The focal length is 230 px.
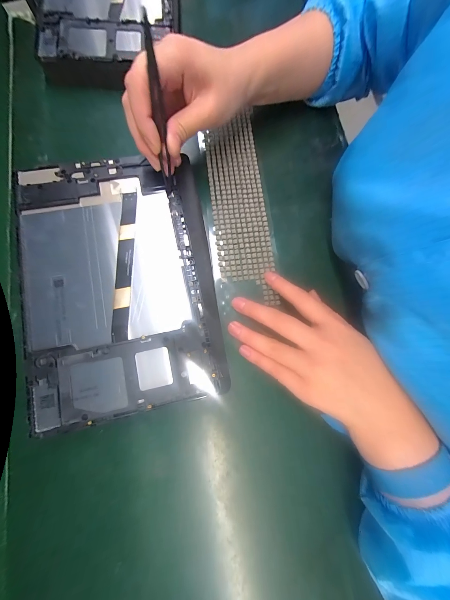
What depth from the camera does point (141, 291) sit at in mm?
202

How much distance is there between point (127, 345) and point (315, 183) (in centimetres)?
27.3

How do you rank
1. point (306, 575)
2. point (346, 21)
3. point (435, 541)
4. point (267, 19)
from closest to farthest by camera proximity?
point (435, 541) → point (306, 575) → point (346, 21) → point (267, 19)

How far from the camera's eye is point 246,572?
188mm

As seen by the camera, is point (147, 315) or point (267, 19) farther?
point (267, 19)

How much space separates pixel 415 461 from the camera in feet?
0.528

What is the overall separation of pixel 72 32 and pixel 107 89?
0.063 metres

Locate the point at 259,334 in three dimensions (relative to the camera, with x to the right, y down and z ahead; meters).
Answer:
(0.032, 0.032, 0.213)

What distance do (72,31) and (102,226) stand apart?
0.249 meters

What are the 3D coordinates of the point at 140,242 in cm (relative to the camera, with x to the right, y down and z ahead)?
(-7.8, -5.3, 21.0)

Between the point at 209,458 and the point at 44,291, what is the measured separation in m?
0.204

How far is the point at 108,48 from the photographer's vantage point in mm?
256

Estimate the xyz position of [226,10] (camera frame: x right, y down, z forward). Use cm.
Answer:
(0.2, -47.2, 37.1)

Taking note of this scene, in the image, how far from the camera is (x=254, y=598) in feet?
0.606

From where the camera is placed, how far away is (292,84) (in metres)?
0.235

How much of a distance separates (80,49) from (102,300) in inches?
11.35

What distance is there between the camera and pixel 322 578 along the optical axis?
0.189 meters

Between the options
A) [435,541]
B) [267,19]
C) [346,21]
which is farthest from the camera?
[267,19]

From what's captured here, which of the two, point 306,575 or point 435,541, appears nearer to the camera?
point 435,541

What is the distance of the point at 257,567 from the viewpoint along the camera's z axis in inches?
7.46

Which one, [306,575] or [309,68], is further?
[309,68]

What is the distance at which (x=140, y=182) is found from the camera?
22.3 centimetres

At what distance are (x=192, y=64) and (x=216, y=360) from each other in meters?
0.231
